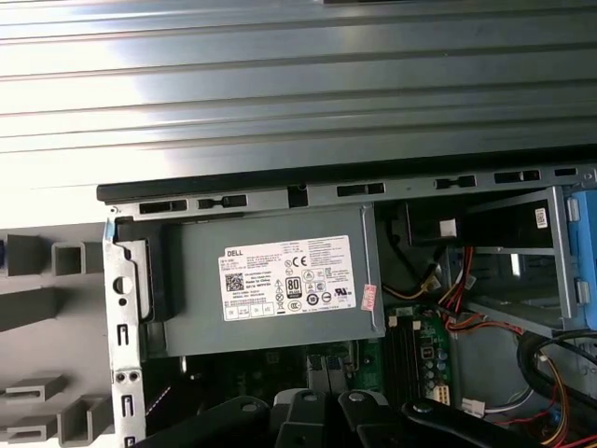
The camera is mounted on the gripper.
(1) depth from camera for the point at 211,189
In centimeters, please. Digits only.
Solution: 20.7
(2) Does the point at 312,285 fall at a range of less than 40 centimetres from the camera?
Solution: yes
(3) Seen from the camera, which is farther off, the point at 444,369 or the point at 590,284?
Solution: point at 444,369
